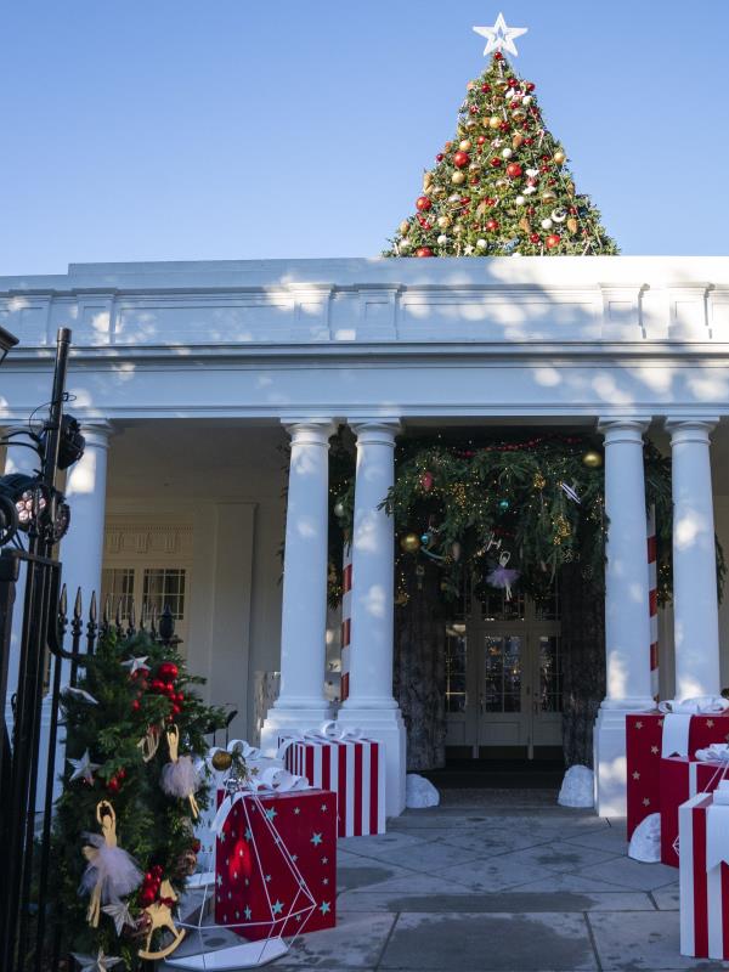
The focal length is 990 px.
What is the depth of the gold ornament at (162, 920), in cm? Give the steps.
Edge pixels: (166, 880), (160, 960)
Actual span ≈ 37.1 cm
Span in the image = √((166 − 160)² + (960 − 880)²) = 80 px
Distance = focal length × actual span ÷ span in the image = 990 × 37.1 ÷ 80 = 459.1 cm
